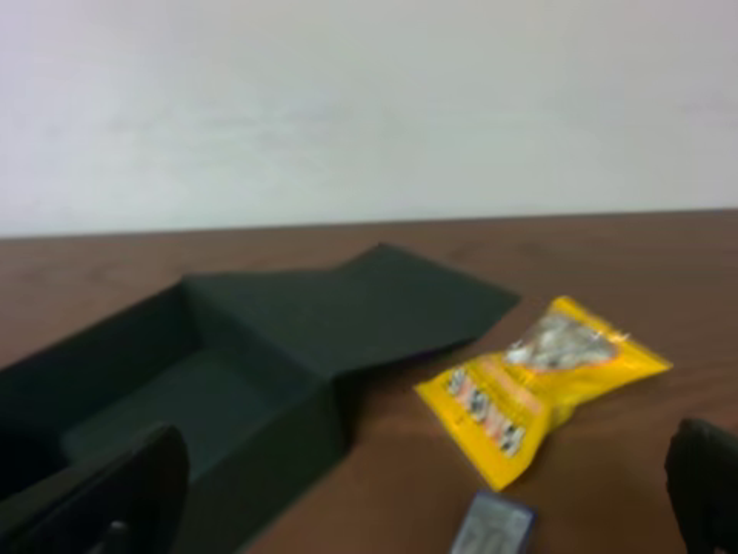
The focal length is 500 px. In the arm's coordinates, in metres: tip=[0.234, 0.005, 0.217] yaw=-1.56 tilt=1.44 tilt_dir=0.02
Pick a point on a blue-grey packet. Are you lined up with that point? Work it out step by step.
Blue-grey packet: at (492, 528)
Spot straight below the gripper: below the picture
Error right in the picture ≈ 0.022 m
Error up in the picture ≈ 0.104 m
Picture right, in the arm's axes = (cos(yaw), sin(yaw)) = (cos(-1.56), sin(-1.56)) = (0.011, -1.000)
Picture up, in the arm's axes = (-sin(yaw), cos(yaw)) = (1.000, 0.011)
Move = error right × picture right + error up × picture up = 0.022 × (0.011, -1.000) + 0.104 × (1.000, 0.011) = (0.104, -0.021) m
Goal = tip + move = (0.234, 0.005) + (0.104, -0.021) = (0.338, -0.016) m
Length of the move = √(0.104² + (-0.021)²) = 0.106 m
Lined up (within 0.02 m)? 0.106 ≥ 0.02, so no
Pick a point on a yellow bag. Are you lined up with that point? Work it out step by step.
Yellow bag: at (541, 383)
Spot straight below the gripper: below the picture
Error right in the picture ≈ 0.065 m
Error up in the picture ≈ 0.185 m
Picture right, in the arm's axes = (cos(yaw), sin(yaw)) = (cos(-1.56), sin(-1.56)) = (0.011, -1.000)
Picture up, in the arm's axes = (-sin(yaw), cos(yaw)) = (1.000, 0.011)
Move = error right × picture right + error up × picture up = 0.065 × (0.011, -1.000) + 0.185 × (1.000, 0.011) = (0.186, -0.063) m
Goal = tip + move = (0.234, 0.005) + (0.186, -0.063) = (0.420, -0.058) m
Length of the move = √(0.186² + (-0.063)²) = 0.196 m
Lined up (within 0.02 m)? 0.196 ≥ 0.02, so no
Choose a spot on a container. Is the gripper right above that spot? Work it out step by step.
Container: at (228, 383)
Spot straight below the gripper: below the picture
Error right in the picture ≈ -0.185 m
Error up in the picture ≈ 0.244 m
Picture right, in the arm's axes = (cos(yaw), sin(yaw)) = (cos(-1.56), sin(-1.56)) = (0.011, -1.000)
Picture up, in the arm's axes = (-sin(yaw), cos(yaw)) = (1.000, 0.011)
Move = error right × picture right + error up × picture up = -0.185 × (0.011, -1.000) + 0.244 × (1.000, 0.011) = (0.242, 0.188) m
Goal = tip + move = (0.234, 0.005) + (0.242, 0.188) = (0.476, 0.193) m
Length of the move = √(0.242² + 0.188²) = 0.306 m
Lined up (within 0.02 m)? 0.306 ≥ 0.02, so no
